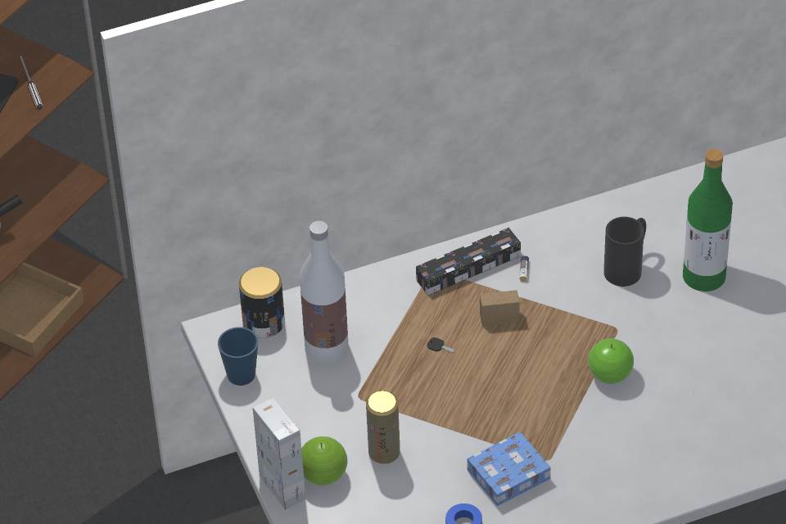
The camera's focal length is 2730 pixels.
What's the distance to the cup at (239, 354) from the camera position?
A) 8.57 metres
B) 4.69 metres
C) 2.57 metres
B
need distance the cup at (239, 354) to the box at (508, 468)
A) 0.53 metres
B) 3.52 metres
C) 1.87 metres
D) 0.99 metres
A
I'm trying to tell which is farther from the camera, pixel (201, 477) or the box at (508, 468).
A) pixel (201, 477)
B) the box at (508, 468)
A
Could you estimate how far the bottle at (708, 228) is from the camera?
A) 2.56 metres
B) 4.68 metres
B
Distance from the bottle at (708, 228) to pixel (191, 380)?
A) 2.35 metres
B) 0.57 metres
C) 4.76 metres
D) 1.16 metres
D
